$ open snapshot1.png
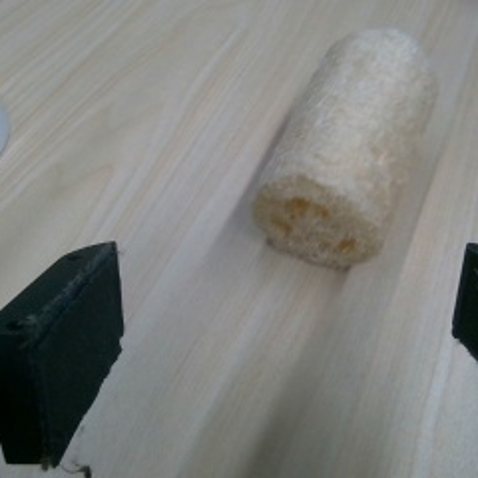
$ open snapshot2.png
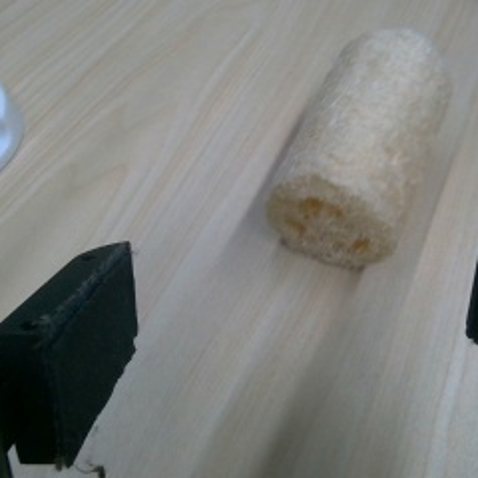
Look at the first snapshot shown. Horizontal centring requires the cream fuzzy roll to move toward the left.
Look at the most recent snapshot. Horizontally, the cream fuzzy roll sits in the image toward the right.
